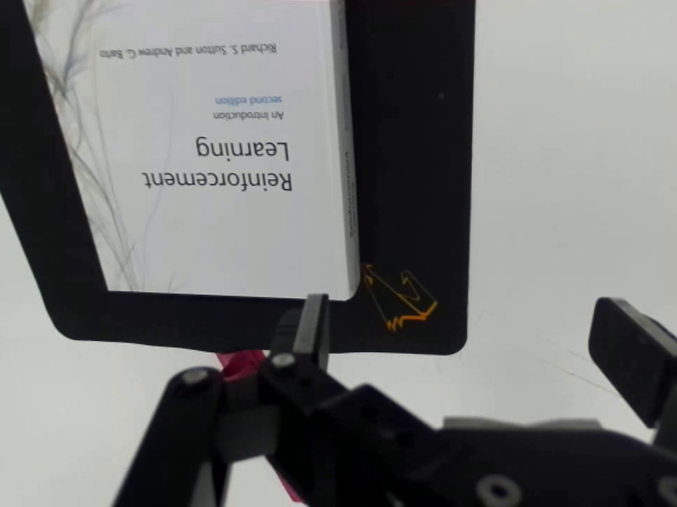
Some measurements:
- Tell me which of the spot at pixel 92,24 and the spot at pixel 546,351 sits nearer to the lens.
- Pretty sure it's the spot at pixel 92,24.
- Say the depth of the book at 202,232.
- The book at 202,232 sits about 33.1 cm away.
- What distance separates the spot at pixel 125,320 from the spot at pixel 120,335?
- About 1.9 cm apart.
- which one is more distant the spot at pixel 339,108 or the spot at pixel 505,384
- The spot at pixel 505,384, by depth.
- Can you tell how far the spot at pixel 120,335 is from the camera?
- 44.2 cm, roughly.
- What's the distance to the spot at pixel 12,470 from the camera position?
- 56.2 cm, roughly.
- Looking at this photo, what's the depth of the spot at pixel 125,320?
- About 43.3 cm.
